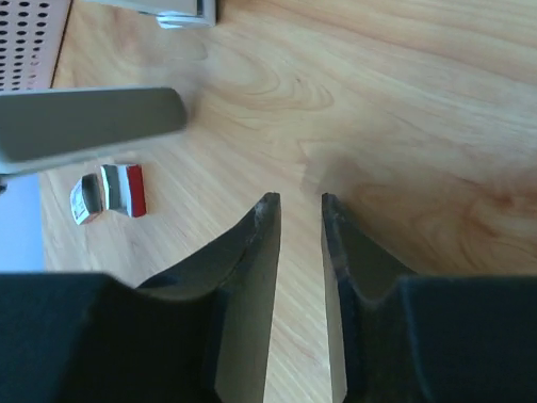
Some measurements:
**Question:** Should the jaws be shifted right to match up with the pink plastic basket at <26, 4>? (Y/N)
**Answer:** N

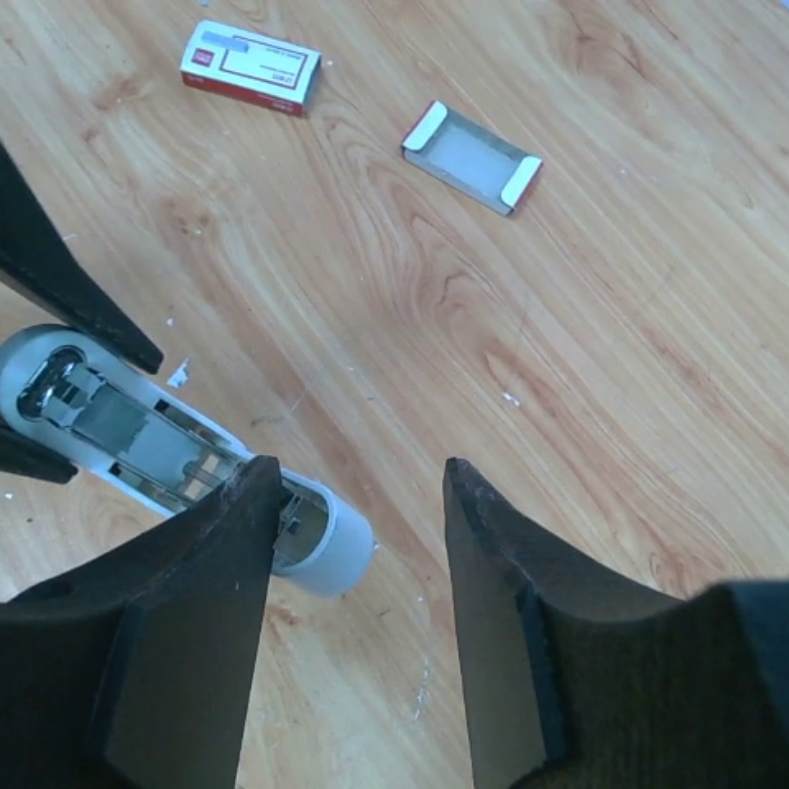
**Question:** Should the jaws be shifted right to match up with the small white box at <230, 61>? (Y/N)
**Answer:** N

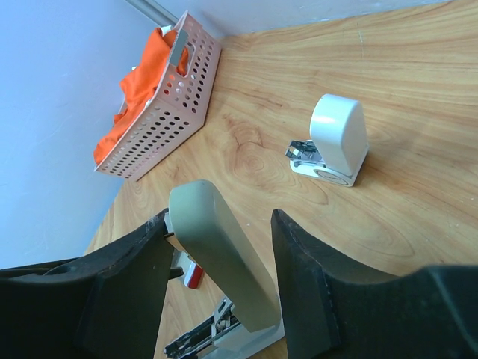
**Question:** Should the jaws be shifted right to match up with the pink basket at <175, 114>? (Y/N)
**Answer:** N

